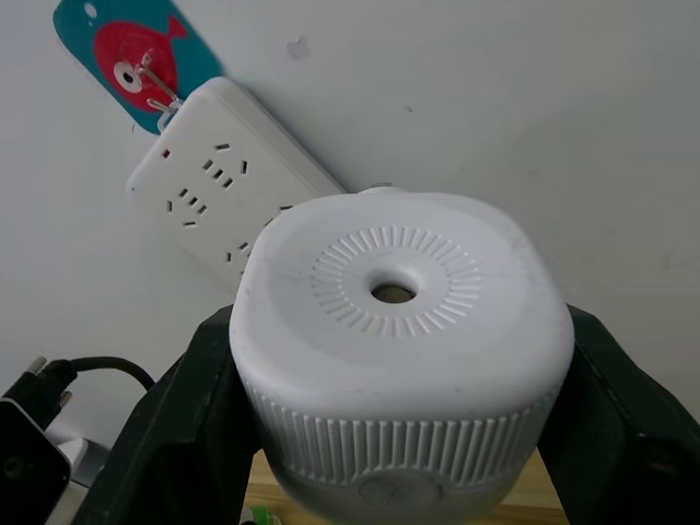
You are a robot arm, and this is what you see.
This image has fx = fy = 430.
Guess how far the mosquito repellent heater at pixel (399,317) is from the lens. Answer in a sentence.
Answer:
The mosquito repellent heater at pixel (399,317) is at a depth of 6.8cm.
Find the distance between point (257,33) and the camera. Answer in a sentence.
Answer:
Point (257,33) is at a depth of 19.2cm.
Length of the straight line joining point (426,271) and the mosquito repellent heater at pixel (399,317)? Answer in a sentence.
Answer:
Taking depth into account, point (426,271) and the mosquito repellent heater at pixel (399,317) are 1.3cm apart.
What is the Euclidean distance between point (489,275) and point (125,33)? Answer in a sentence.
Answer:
Point (489,275) and point (125,33) sit about 19.6cm from each other.
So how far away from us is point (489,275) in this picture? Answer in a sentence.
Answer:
In camera coordinates, point (489,275) has a depth of 7.3cm.
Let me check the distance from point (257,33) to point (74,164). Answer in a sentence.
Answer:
The distance separating point (257,33) and point (74,164) is roughly 14.8cm.
